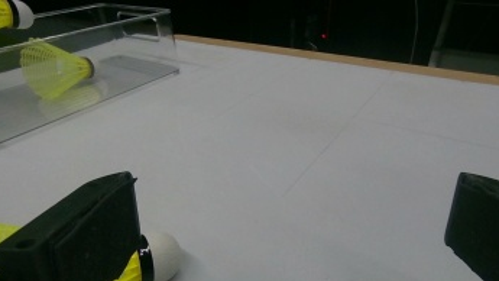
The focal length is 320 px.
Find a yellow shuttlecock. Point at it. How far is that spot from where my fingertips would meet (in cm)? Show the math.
Where the fingertips would meet: pixel (290, 192), depth ~ 11.2 cm
Yellow shuttlecock: pixel (54, 68), depth ~ 29.4 cm
Forward = object depth - fingertip depth = 29.4 - 11.2 = 18.2 cm
Right of the fingertips ~ -20.8 cm
Down from the fingertips ~ -10.5 cm
Total distance = sqrt(forward**2 + right**2 + down**2) = sqrt(18.2**2 + (-20.8)**2 + (-10.5)**2) = 29.6 cm
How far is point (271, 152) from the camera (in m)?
0.258
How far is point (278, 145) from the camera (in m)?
0.267
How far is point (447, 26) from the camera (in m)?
1.330
